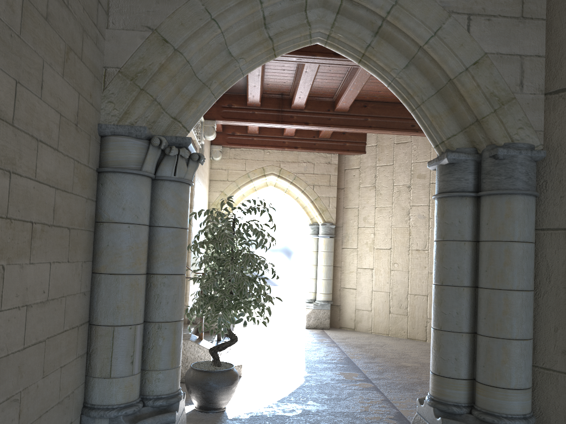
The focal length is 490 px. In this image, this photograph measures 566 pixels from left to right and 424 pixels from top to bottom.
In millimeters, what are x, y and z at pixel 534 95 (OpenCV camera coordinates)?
(1233, -683, 2404)

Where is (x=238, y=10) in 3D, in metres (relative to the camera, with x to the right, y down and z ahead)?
(-0.21, -1.06, 2.32)

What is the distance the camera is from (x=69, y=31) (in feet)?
6.03

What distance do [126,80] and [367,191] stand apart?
617 centimetres

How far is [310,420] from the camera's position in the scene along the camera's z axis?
138 inches

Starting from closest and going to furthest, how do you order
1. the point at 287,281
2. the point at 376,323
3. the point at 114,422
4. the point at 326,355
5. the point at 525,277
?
the point at 114,422 < the point at 525,277 < the point at 326,355 < the point at 376,323 < the point at 287,281

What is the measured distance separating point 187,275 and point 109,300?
3.80 metres

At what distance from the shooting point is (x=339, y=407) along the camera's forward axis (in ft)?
12.7

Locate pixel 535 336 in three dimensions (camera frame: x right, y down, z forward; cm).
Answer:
(126, 51, 244)

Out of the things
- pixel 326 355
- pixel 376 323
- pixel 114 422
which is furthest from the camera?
pixel 376 323

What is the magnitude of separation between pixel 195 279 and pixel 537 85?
2.53 m

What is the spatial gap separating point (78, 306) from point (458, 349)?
182cm

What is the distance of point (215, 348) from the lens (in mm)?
3727

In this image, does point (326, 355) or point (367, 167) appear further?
point (367, 167)

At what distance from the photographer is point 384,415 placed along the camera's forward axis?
12.2 feet

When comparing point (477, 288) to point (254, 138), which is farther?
point (254, 138)

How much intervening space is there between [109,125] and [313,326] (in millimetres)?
6298

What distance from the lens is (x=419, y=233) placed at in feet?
24.3

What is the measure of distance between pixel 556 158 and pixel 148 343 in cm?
218

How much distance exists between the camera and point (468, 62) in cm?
239

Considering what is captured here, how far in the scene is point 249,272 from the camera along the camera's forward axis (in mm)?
3924

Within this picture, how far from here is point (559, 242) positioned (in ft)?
7.77

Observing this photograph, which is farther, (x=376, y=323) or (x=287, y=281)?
(x=287, y=281)
